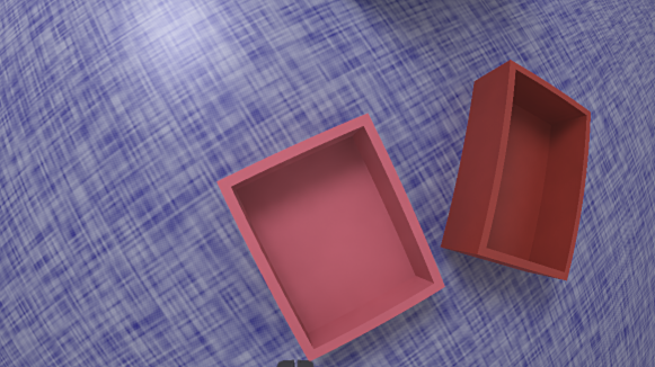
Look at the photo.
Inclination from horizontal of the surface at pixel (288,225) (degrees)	0
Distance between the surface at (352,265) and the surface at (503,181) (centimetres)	11.9
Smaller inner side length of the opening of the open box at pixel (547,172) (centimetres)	6.9
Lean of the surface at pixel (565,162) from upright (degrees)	0
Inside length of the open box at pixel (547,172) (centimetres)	10.9
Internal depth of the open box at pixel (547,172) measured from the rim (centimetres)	3.8
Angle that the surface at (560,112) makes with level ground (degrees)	90
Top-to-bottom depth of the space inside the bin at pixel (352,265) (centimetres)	2.5
